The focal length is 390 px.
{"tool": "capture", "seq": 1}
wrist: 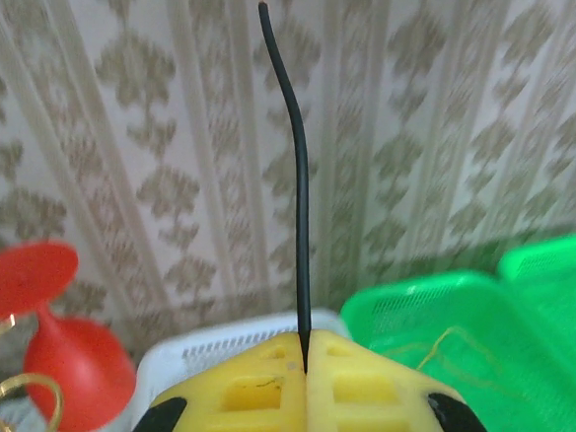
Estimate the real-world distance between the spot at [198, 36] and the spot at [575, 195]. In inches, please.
approximately 25.5 inches
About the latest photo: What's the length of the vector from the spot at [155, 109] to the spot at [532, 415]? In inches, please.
approximately 23.6 inches
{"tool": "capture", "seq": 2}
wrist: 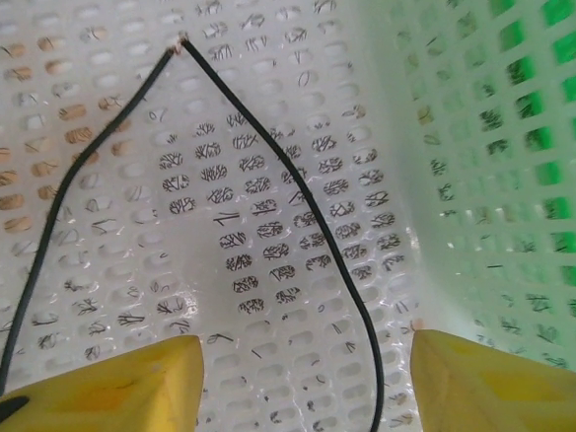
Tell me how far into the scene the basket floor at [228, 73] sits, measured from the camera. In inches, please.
approximately 6.2 inches
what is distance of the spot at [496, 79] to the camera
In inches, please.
approximately 4.5 inches
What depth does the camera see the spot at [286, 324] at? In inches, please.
approximately 6.3 inches
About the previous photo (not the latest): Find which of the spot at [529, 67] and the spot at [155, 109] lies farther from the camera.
the spot at [529, 67]
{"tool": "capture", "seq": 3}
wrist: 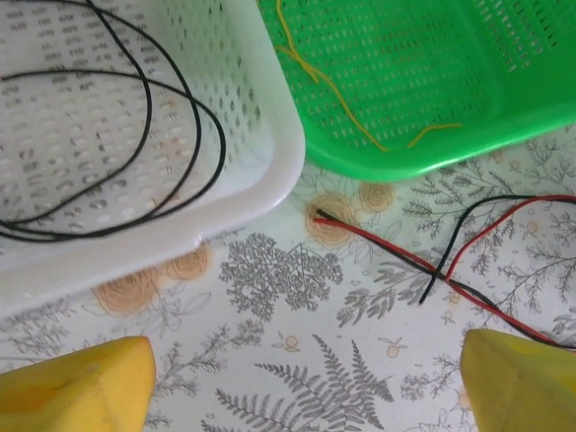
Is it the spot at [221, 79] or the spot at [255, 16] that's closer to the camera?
the spot at [255, 16]
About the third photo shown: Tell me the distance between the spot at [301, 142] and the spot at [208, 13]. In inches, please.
approximately 4.1 inches
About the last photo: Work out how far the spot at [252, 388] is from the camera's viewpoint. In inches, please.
approximately 9.9 inches
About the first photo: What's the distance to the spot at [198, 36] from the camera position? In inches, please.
approximately 13.6 inches
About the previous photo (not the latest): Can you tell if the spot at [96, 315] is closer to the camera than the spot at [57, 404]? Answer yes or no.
no
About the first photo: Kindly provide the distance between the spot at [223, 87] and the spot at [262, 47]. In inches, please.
approximately 2.1 inches
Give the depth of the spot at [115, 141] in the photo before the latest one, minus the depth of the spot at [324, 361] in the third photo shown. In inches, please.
-4.2 inches
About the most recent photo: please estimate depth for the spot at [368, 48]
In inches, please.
approximately 12.6 inches
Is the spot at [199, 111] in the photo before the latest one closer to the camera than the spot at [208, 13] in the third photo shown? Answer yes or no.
yes
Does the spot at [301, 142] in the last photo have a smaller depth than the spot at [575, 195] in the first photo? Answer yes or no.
yes
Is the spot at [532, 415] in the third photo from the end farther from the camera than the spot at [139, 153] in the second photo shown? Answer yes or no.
yes
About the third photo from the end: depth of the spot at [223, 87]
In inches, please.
approximately 14.9 inches
